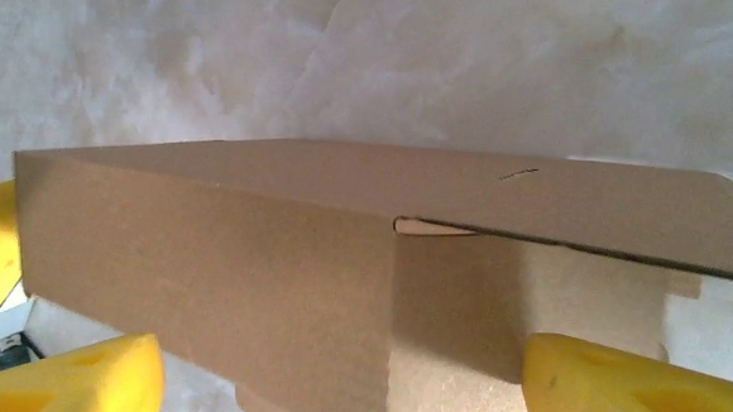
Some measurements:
the box at pixel (367,284) gripper-relative location (mm; use signs: + is right and up and forward) = 4, 12, 7
